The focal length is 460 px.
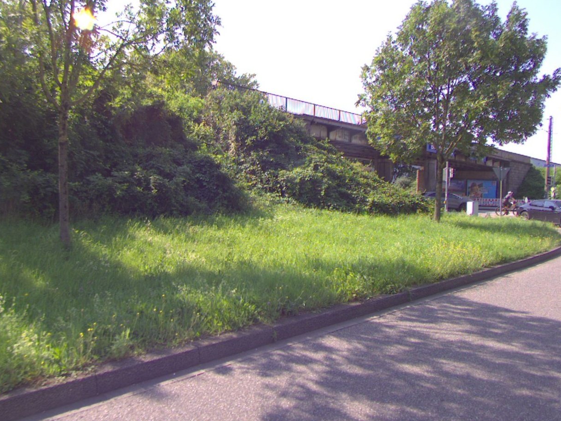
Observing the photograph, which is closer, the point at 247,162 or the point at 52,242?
the point at 52,242

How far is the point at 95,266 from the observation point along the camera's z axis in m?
6.29

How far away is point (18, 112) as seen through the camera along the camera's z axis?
34.3 feet

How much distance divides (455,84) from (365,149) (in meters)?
28.4

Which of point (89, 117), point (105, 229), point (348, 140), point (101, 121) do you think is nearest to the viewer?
point (105, 229)

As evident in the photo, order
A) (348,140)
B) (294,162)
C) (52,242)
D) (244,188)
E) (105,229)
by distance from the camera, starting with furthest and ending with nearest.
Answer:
1. (348,140)
2. (294,162)
3. (244,188)
4. (105,229)
5. (52,242)

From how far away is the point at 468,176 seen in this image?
220ft

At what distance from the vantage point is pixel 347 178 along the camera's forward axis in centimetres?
1926

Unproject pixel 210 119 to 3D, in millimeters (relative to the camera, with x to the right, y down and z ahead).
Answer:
(-3319, -4095, 21152)

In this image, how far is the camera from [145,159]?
504 inches

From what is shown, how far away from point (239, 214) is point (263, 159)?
6826 millimetres

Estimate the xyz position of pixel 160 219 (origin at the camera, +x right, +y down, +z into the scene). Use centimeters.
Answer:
(-290, 21, 1074)

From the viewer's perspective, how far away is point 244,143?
19668 millimetres

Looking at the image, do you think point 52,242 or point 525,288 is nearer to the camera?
point 52,242

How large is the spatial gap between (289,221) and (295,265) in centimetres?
613

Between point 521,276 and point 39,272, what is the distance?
8596mm

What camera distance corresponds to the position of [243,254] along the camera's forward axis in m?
8.44

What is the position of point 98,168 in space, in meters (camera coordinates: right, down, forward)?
(-5.03, -1.10, 12.06)

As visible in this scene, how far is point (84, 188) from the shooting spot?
1077cm

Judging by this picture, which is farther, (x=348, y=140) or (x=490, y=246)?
(x=348, y=140)

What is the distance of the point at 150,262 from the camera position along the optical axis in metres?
6.59

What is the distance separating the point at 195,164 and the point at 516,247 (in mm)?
8627

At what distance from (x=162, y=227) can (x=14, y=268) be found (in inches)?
172
